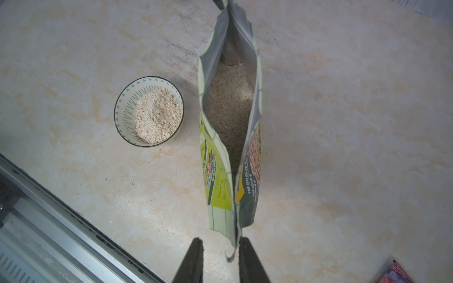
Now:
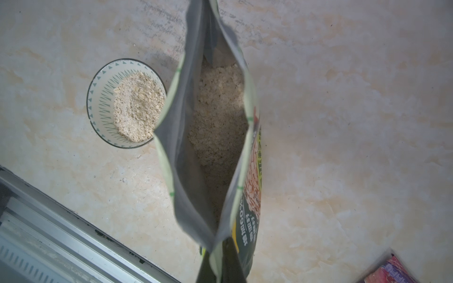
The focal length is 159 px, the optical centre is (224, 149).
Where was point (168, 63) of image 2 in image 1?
[183, 84]
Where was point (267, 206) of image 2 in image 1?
[269, 211]
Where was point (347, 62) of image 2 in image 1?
[330, 88]
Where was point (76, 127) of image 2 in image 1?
[97, 134]
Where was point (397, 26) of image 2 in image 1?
[365, 63]
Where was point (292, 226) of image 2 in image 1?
[293, 231]
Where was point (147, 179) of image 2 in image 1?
[156, 183]
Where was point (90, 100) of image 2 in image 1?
[117, 106]
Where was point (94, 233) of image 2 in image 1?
[96, 238]
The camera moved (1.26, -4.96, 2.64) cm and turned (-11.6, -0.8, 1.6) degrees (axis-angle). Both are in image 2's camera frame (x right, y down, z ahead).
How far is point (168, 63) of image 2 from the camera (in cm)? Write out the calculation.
Match in image 1: (183, 84)
Lens distortion: small, but non-square pixels can throw off triangulation
Estimated depth ≈ 27.7 cm
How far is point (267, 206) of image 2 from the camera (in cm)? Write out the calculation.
Match in image 1: (269, 211)
Lens distortion: small
With the camera's turn undone = (269, 211) rotated by (11.6, 0.8, -1.6) degrees = (270, 175)
Disparity in y = 175 - 206 = -31 px
Pixels from centre = 175 - 149 = 26 px
Depth = (focal length × move down - pixels from centre × move ahead) / disparity = (159 × (-4.96) - 26 × 2.64) / (-31) = (-788.64 - 68.64) / (-31) = -857.28 / (-31) = 27.7 cm
